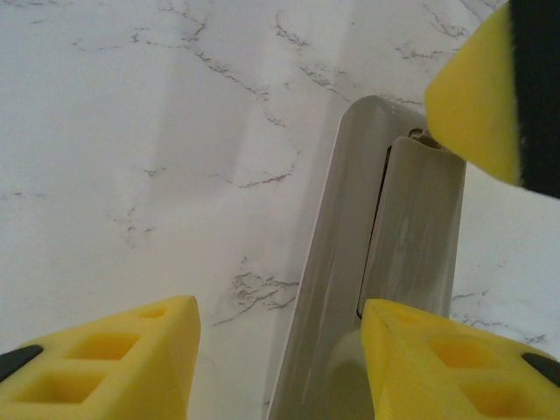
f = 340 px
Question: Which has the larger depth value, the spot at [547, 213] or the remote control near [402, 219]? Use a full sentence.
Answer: Of the pair the spot at [547, 213] and the remote control near [402, 219], the one farther out is the spot at [547, 213].

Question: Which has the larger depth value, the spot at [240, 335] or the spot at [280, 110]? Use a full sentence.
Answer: Of the pair the spot at [240, 335] and the spot at [280, 110], the one farther out is the spot at [280, 110].

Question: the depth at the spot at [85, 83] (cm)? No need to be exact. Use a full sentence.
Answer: Measured from the camera, the spot at [85, 83] is 11 cm away.

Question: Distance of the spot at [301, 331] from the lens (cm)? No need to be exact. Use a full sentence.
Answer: Judging by eye, the spot at [301, 331] is 10 cm from the camera.

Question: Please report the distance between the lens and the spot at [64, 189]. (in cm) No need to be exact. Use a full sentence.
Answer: Measured from the camera, the spot at [64, 189] is 10 cm away.

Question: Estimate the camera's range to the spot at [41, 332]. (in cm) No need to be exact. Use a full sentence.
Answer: The spot at [41, 332] lies at roughly 9 cm from the camera.

